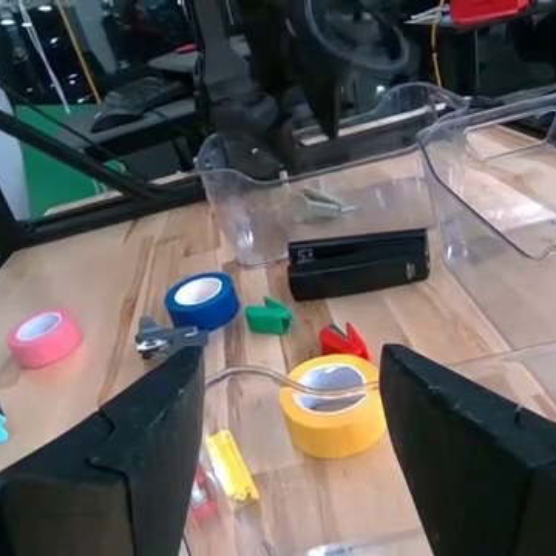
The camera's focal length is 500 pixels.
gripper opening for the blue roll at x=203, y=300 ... 5.8 centimeters.
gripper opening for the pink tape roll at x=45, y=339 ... 5.8 centimeters.
